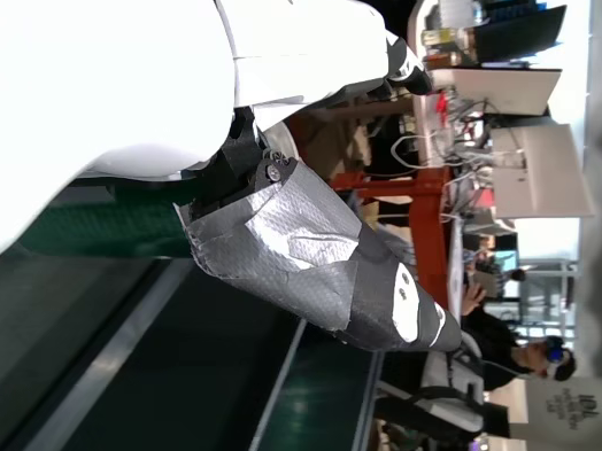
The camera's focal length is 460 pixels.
the surface at <386, 395> distance to camera: 1.72 metres
the surface at <450, 302> depth estimate: 1.35 metres
camera range to the surface at <218, 331>: 0.25 metres
the surface at <67, 434> vs the surface at <455, 303> nearer: the surface at <67, 434>
additional distance the surface at <522, 194> beyond the surface at <201, 405>: 1.32 metres
Euclidean the surface at <455, 303>–the surface at <67, 434>: 1.35 metres
Euclidean distance the surface at <218, 331> to the surface at <450, 302>: 1.22 metres
